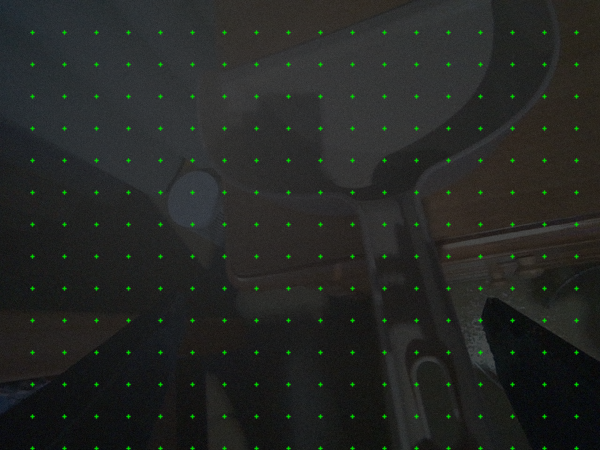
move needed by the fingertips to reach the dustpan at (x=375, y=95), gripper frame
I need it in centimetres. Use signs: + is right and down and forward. +4.8, -1.8, +21.2
